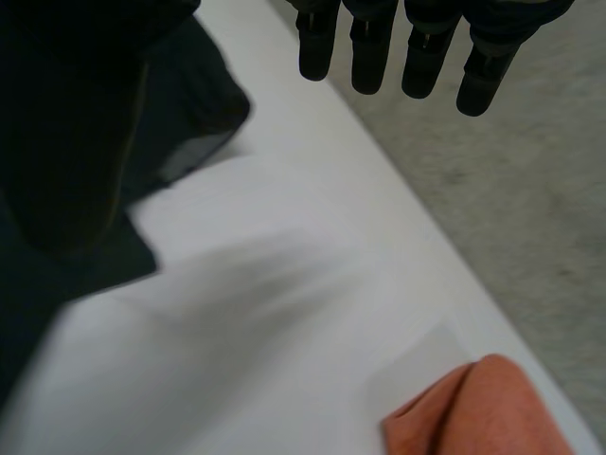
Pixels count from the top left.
I'd like to know how much farther the spot at x=596, y=223 is than the spot at x=248, y=357 from where the camera is. Answer: 22.6 cm
I'd like to know how much farther the spot at x=368, y=417 is than the spot at x=48, y=336 from where the camera is. Answer: 9.3 cm
I'd like to know how much farther the spot at x=298, y=227 is than the spot at x=326, y=371 from where the camera is. Answer: 8.9 cm
camera to the spot at x=318, y=107 distance pls Answer: 60.4 cm
Measure the straight-line distance from the spot at x=326, y=371 to the spot at x=596, y=223. Answer: 43.5 cm
